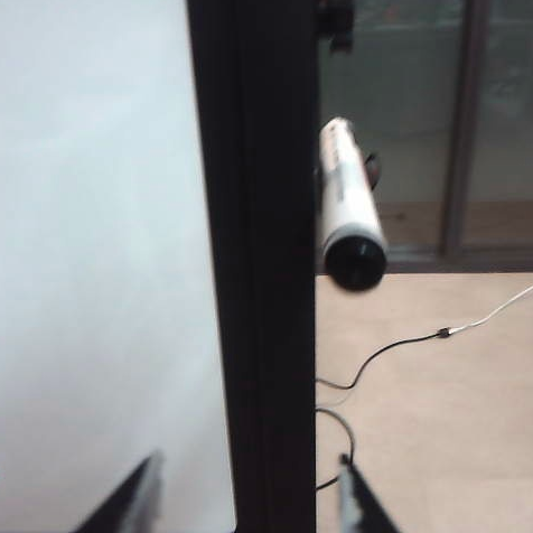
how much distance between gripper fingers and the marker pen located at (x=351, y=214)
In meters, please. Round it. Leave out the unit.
0.06
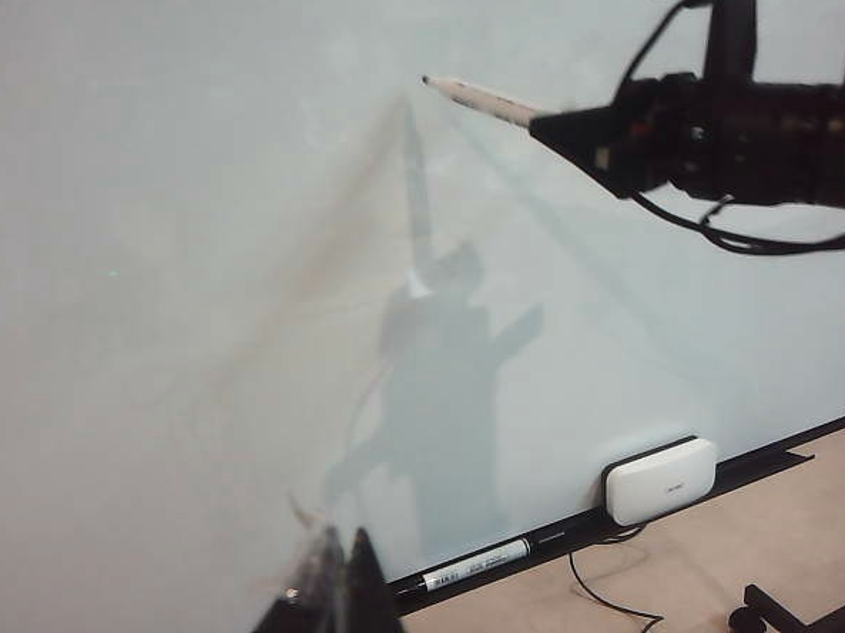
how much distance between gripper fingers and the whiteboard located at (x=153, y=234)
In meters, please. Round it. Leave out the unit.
0.38
